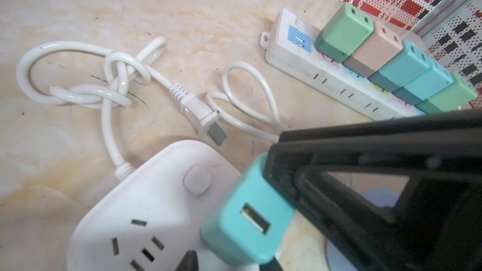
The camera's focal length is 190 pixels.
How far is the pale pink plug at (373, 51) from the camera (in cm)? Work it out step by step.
Actual size ~ 4.0 cm
Edge pixels: (362, 43), (388, 62)
Size in pixels = sqrt((388 - 362)**2 + (62 - 43)**2) = 32 px
Distance = focal length * actual size / size in pixels = 190 * 4.0 / 32 = 23.8 cm
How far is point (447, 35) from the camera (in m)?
0.548
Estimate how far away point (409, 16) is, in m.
0.557
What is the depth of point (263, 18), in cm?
28.8
